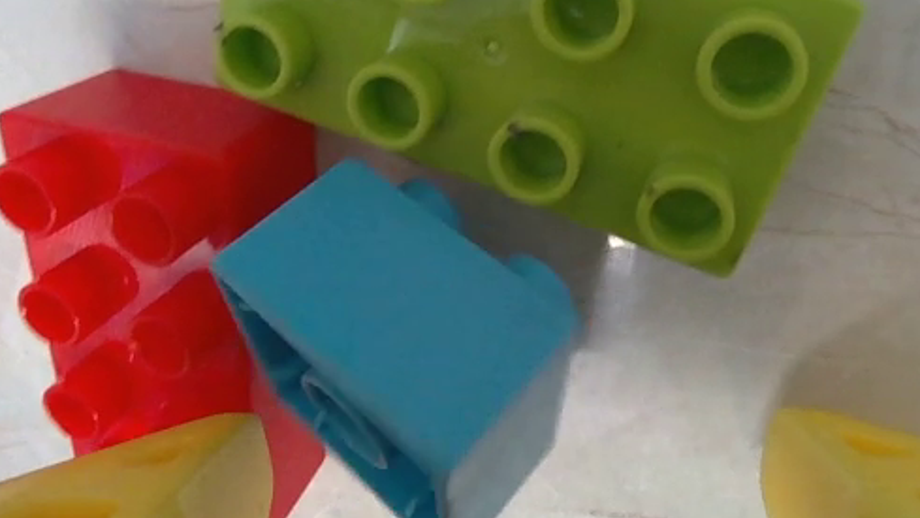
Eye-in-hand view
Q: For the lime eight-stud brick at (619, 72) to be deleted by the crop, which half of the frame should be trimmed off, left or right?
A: Right.
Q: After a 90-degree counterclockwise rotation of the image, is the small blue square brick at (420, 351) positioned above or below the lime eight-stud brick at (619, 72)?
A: Below.
